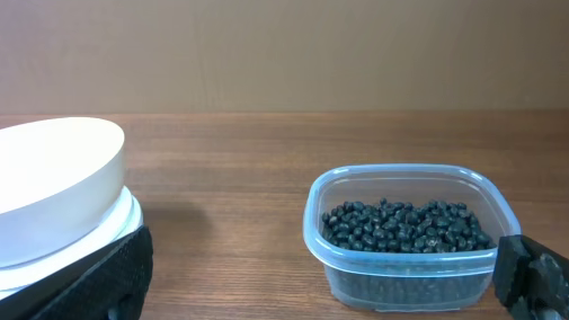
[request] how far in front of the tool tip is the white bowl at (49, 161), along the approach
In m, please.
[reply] 0.253 m
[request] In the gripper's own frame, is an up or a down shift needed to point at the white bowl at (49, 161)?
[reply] Down
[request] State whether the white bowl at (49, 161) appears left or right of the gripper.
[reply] Left
